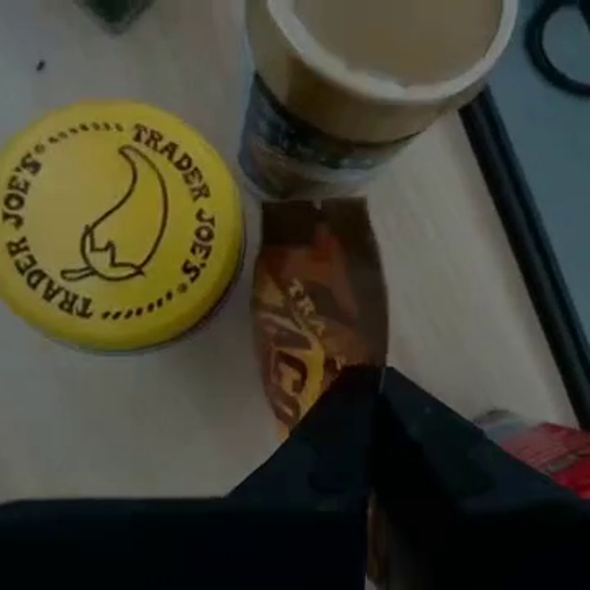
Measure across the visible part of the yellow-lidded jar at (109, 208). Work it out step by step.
Real size: about 4.6 cm
Edge pixels: (109, 102), (109, 349)
Apparent size = 349 - 102 = 247 px
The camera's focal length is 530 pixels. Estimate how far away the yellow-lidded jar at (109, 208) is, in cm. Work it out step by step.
Distance = focal length * real size / apparent size = 530 * 4.6 / 247 = 9.9 cm
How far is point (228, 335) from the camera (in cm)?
20.7
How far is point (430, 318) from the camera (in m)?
0.224
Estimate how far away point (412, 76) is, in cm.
10.7
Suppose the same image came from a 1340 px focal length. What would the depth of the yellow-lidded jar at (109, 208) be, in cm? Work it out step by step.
Distance = focal length * real size / apparent size = 1340 * 4.6 / 247 = 25.0 cm
